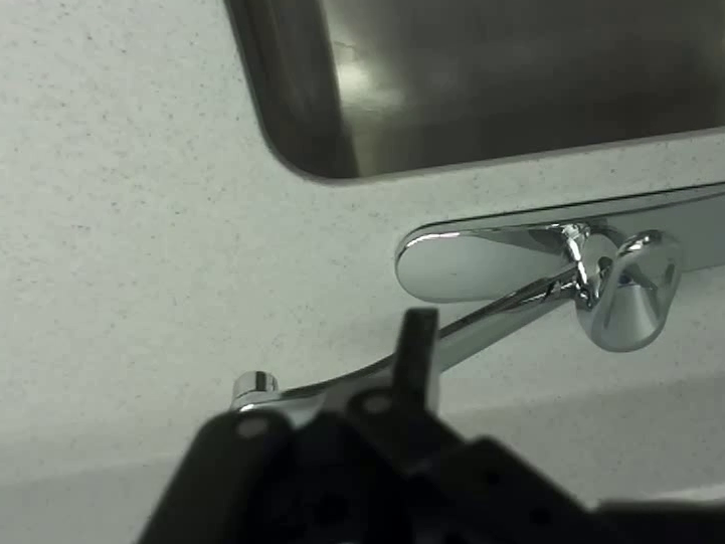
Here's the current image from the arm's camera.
<question>What depth does the camera see the spout at column 497, row 323 at, in cm? Leave out the unit. If something is missing from the image, reply "n/a".</question>
<answer>40.8</answer>
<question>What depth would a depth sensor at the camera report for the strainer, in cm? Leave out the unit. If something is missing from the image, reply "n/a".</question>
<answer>n/a</answer>
<question>Point to the handle. If something is missing from the image, reply "n/a".</question>
<answer>column 648, row 259</answer>
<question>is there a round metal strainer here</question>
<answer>no</answer>
